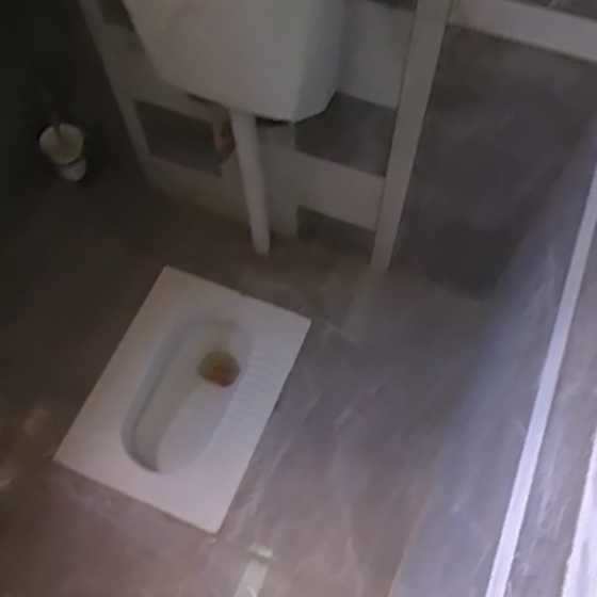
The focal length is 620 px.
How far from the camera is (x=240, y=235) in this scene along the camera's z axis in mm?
1617

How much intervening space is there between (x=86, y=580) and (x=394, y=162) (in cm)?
105.3

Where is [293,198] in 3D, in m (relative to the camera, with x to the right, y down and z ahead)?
(-0.011, -0.228, 1.414)

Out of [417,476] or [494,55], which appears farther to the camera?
[417,476]

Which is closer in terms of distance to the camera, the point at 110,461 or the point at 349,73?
the point at 349,73

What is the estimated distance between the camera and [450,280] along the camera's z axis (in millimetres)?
1380

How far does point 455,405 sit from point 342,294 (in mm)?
382

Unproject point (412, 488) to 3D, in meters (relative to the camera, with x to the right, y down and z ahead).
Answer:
(0.245, 0.410, 1.333)

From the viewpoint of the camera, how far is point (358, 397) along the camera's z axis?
1421 mm

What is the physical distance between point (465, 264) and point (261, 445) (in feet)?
1.978

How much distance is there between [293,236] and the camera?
1491 mm

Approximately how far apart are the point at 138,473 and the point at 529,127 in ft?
3.648

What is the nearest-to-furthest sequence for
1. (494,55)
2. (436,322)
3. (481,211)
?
(494,55) < (481,211) < (436,322)

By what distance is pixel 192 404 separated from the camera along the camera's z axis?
1518 millimetres

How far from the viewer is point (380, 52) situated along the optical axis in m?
1.019

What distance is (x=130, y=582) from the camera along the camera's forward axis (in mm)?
1279

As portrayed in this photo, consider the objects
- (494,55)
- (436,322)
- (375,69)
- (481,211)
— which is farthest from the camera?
(436,322)

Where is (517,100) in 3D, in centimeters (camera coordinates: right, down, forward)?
(35.4, -32.0, 100.0)

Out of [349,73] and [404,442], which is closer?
[349,73]

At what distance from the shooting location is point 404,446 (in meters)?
1.357

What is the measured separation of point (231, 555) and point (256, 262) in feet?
2.226

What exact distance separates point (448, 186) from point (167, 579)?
0.997 meters

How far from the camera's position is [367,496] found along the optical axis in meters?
1.344
